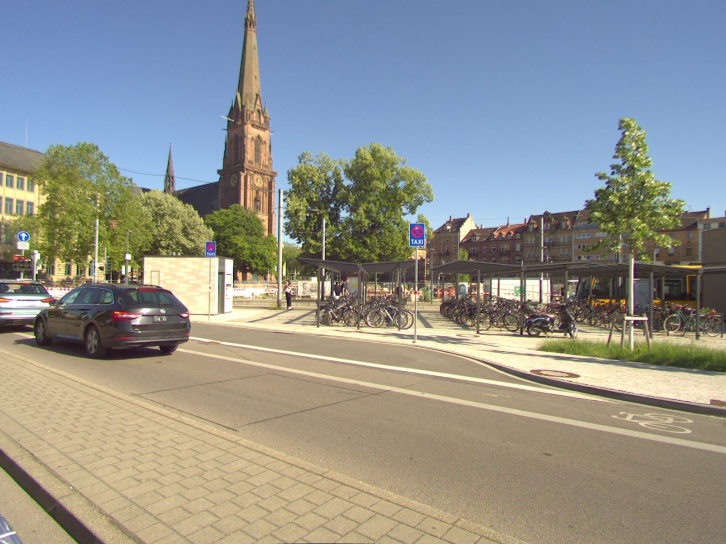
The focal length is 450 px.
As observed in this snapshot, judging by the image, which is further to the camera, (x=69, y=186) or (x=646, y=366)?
(x=69, y=186)

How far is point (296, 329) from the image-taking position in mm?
15755

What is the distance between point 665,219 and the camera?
37.3 feet

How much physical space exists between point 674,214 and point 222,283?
18.8 meters

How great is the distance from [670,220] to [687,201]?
0.54 meters

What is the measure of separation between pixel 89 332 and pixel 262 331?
698cm

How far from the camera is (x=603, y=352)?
11374mm

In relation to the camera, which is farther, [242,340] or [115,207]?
[115,207]

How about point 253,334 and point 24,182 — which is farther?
point 24,182

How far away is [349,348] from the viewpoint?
11.4 metres

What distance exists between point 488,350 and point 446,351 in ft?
4.86

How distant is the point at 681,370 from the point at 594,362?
4.73ft

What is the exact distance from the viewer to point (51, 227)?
6209cm

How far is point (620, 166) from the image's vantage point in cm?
1228

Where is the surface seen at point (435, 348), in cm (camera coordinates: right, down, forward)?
(178, 185, 1141)

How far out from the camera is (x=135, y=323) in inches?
330

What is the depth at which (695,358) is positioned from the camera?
1028 cm

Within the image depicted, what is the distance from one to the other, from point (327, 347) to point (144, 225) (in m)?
62.3

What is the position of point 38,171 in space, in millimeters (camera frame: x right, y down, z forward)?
(-45707, -13744, 60453)

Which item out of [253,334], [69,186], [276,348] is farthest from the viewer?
[69,186]

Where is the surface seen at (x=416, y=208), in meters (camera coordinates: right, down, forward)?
(7.02, -8.26, 61.38)

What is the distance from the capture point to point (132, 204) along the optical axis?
215 feet

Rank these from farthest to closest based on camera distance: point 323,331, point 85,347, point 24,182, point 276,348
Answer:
point 24,182
point 323,331
point 276,348
point 85,347
